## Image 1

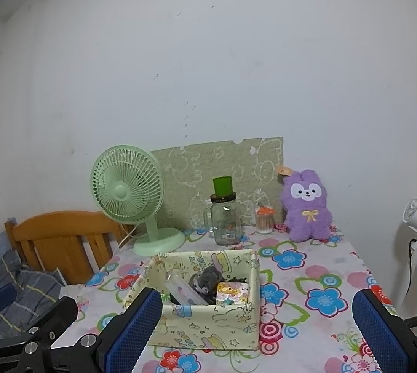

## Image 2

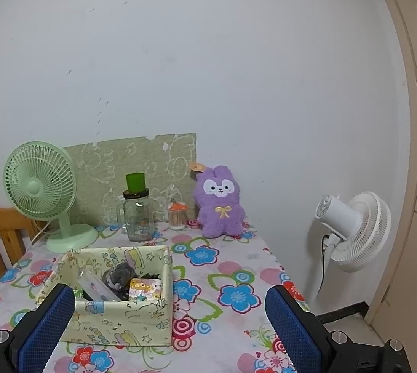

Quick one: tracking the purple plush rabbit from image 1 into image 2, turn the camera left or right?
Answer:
left
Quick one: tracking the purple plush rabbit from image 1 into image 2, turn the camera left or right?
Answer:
left
